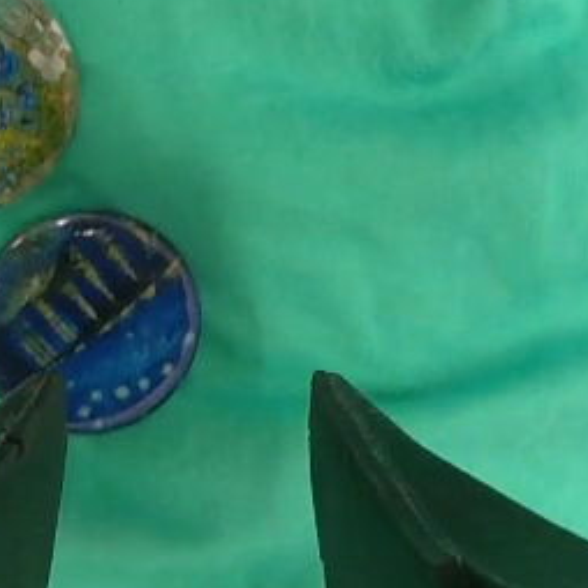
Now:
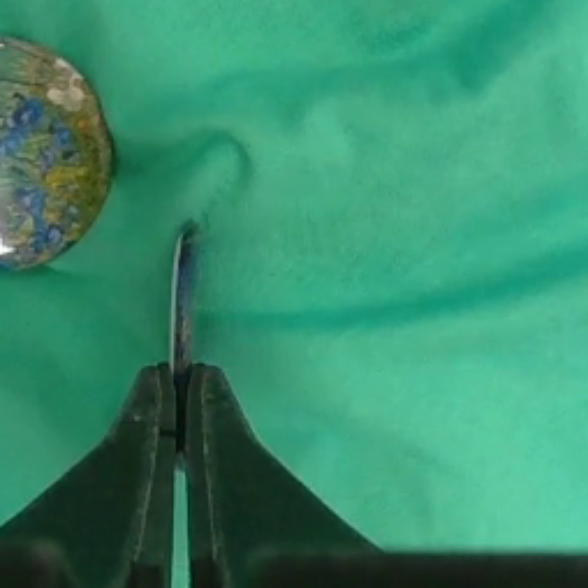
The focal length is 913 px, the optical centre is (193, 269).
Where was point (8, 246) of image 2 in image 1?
moved
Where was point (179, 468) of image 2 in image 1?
on the gripper
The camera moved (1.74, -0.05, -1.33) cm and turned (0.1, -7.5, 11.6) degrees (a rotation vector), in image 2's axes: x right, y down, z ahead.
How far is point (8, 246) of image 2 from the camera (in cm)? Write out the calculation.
In image 1: it moved, so can't triangulate
Depth ≈ 17.1 cm
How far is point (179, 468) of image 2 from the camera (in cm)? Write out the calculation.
In image 1: it moves with the camera, so can't triangulate
Depth ≈ 10.4 cm
